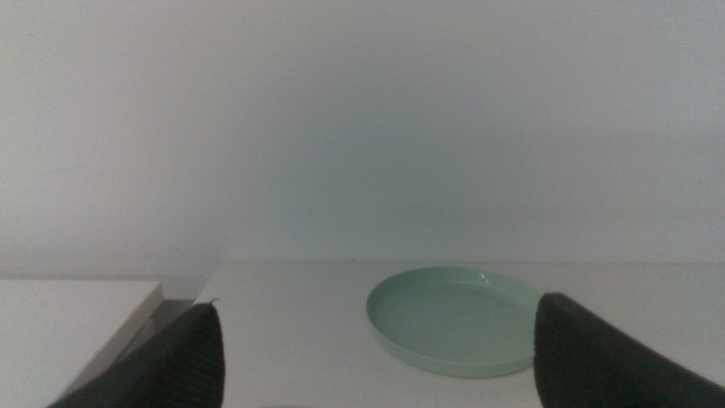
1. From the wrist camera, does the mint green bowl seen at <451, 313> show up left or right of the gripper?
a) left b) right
b
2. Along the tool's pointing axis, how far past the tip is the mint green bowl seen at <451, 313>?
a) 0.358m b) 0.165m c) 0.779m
a
